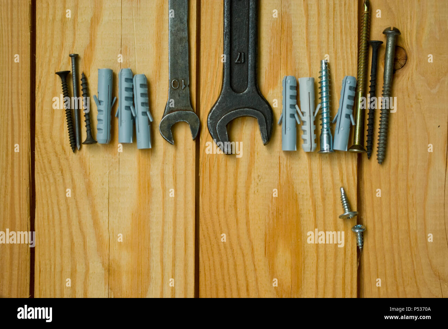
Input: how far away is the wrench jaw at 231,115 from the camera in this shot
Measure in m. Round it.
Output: Roughly 0.26 meters from the viewpoint.
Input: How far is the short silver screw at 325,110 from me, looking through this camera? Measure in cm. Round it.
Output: Approximately 26 centimeters.
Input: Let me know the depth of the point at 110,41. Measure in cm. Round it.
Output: It's about 27 centimeters away.
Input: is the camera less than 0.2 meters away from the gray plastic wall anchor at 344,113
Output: No
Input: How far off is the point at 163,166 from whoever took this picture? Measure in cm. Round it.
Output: Somewhere near 27 centimeters.
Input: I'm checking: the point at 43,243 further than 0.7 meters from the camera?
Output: No
